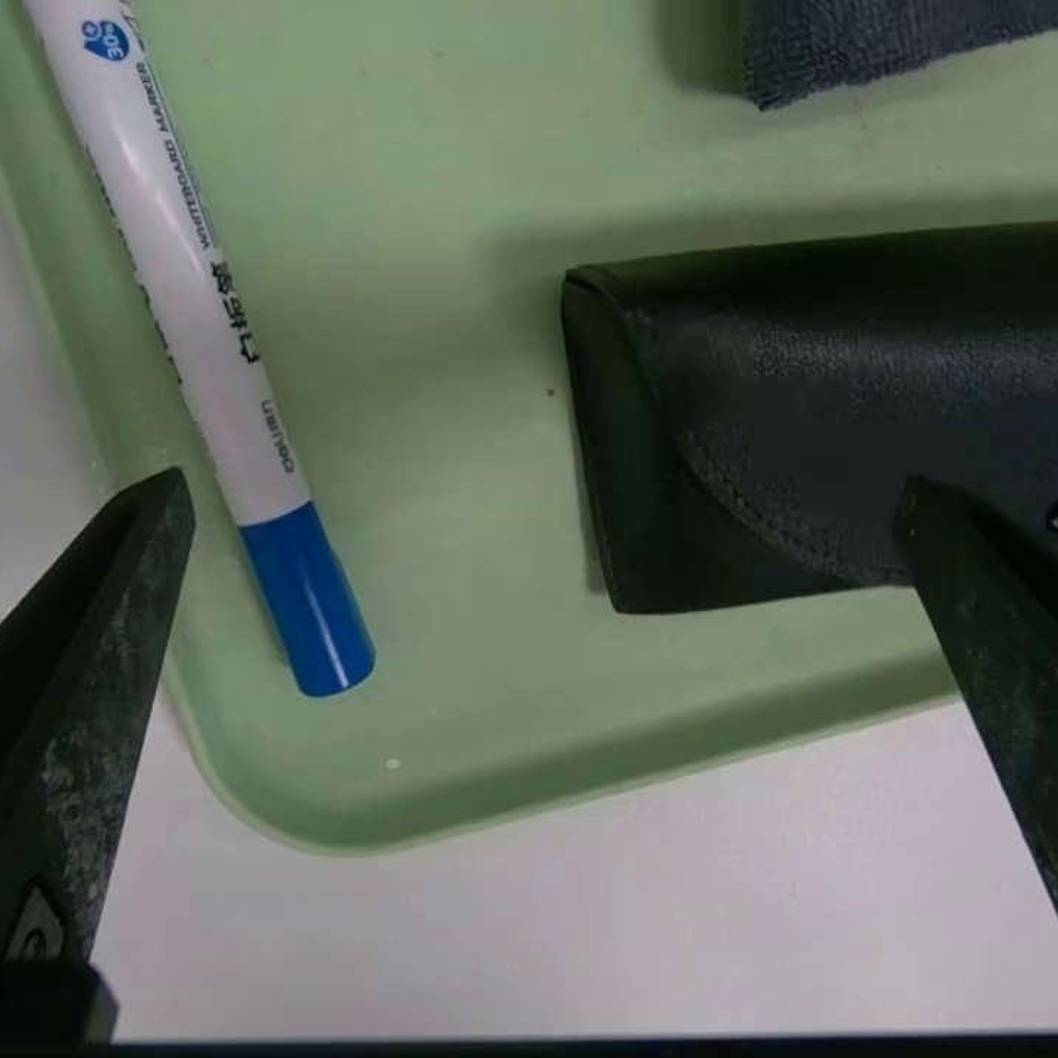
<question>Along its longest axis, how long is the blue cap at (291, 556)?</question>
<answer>Best guess, 3.7cm.</answer>
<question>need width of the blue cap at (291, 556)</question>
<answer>Maybe 1.6cm.</answer>
